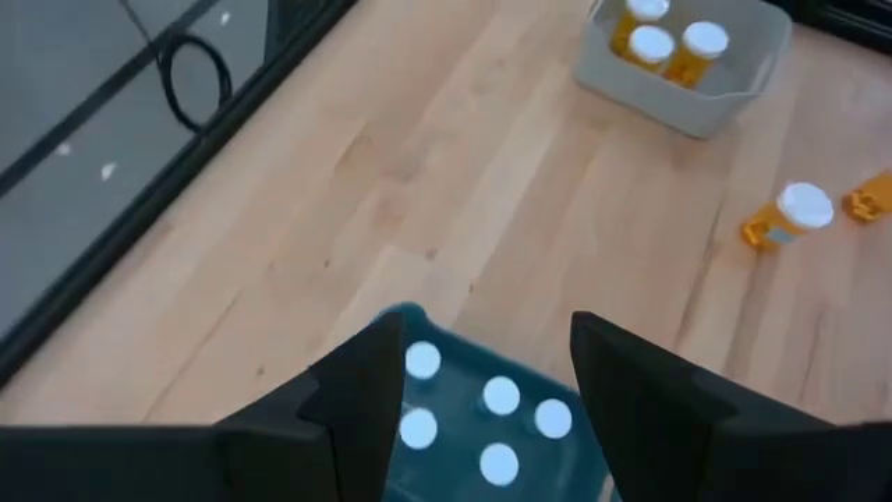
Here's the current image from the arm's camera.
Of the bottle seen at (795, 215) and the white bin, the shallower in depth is the bottle.
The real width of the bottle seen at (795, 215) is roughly 4.0 cm.
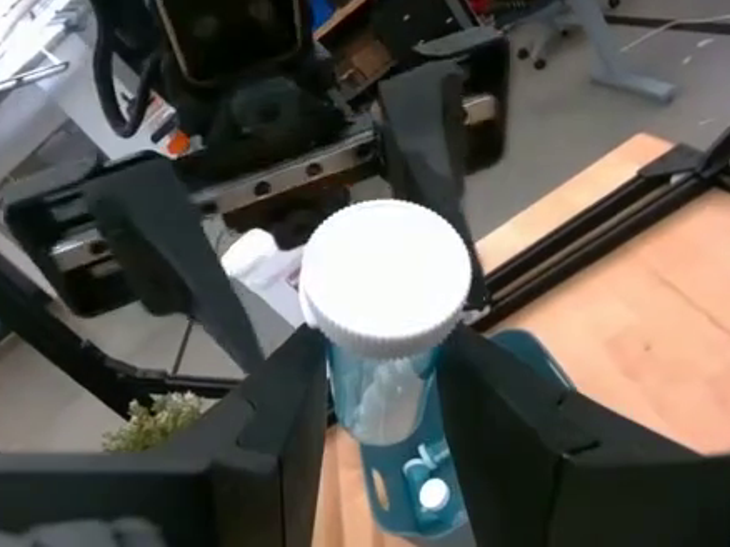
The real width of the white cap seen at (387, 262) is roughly 2.5 cm.
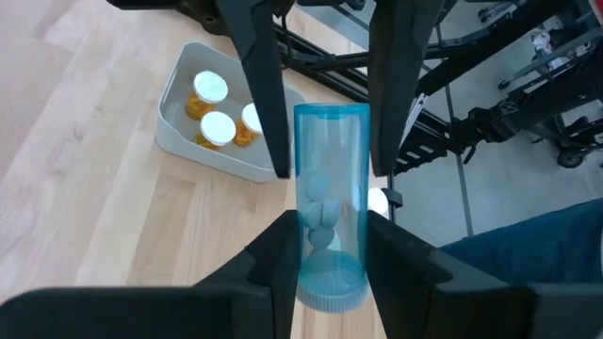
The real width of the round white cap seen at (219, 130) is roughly 4.3 cm.
